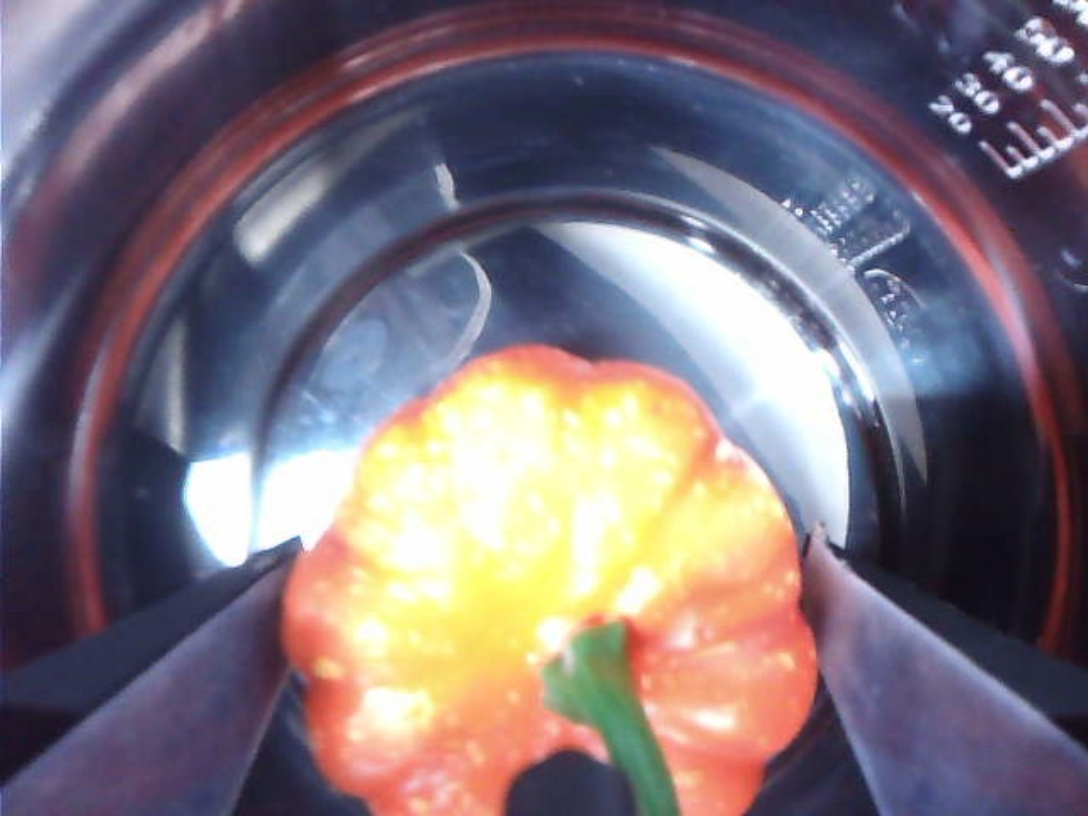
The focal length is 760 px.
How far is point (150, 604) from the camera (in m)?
0.142
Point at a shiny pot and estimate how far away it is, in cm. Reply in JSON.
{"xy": [952, 340], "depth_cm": 15.1}
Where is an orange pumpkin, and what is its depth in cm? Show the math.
Location: (512, 512)
Edge pixels: (289, 580), (799, 580)
Size in the image = 799 - 289 = 510 px
Actual size: about 6.9 cm
Depth = focal length * actual size / size in the image = 760 * 6.9 / 510 = 10.3 cm
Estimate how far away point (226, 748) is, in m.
0.092
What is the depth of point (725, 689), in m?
0.100
